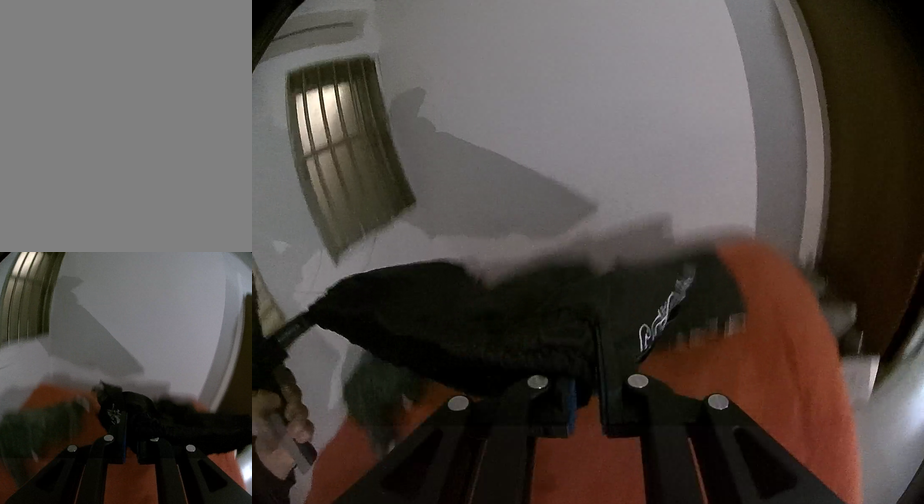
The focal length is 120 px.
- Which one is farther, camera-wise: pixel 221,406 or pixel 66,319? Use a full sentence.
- Of pixel 221,406 and pixel 66,319, the one with the larger depth is pixel 221,406.
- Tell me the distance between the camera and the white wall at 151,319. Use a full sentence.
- In this image, the depth of the white wall at 151,319 is roughly 847 mm.
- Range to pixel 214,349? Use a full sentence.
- Seen from the camera, pixel 214,349 lies at a depth of 880 mm.
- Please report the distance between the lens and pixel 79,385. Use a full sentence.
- From the viewpoint of this photo, pixel 79,385 is 1085 mm away.
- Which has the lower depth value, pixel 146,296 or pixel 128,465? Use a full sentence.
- Between pixel 146,296 and pixel 128,465, the one that comes first in depth is pixel 128,465.
